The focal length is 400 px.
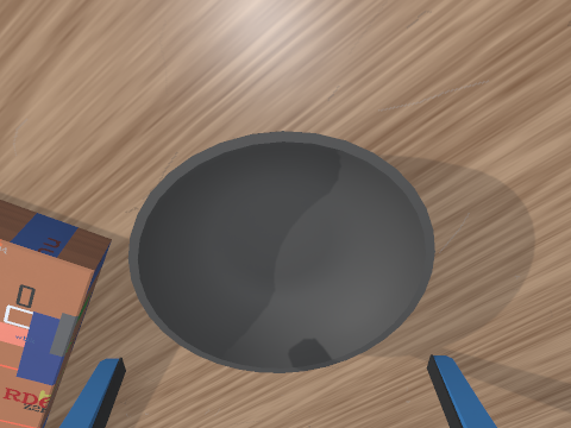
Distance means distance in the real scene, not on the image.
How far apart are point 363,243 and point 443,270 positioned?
42 mm

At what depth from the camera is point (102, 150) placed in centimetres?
13.4

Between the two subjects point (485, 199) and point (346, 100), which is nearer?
point (346, 100)

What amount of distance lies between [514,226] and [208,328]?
127 mm

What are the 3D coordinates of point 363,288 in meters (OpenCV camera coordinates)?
(0.030, 0.029, 0.158)

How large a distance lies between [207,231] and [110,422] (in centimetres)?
14.3

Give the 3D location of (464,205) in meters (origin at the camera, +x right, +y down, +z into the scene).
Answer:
(0.068, -0.003, 0.153)

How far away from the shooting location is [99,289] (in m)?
0.165

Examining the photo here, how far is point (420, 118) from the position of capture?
0.134 metres

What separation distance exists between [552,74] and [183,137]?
0.395 feet

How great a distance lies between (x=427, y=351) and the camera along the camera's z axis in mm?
196

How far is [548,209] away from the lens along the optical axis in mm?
156

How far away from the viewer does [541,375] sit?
0.688 feet

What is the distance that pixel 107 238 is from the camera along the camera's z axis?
0.495ft

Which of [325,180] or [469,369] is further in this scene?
[469,369]

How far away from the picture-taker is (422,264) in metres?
0.134
